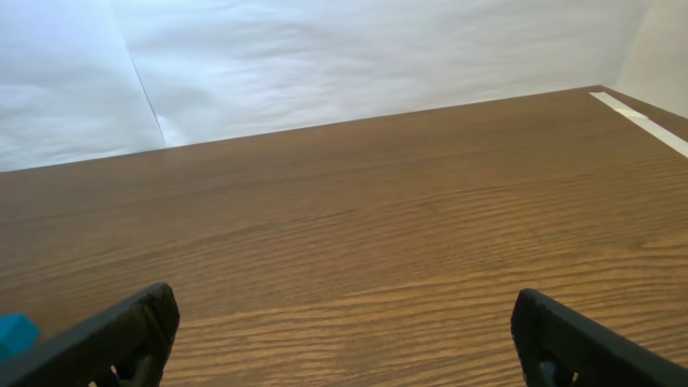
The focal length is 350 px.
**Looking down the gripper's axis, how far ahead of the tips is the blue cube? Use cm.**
9.1

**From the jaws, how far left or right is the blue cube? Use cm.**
27.2 left

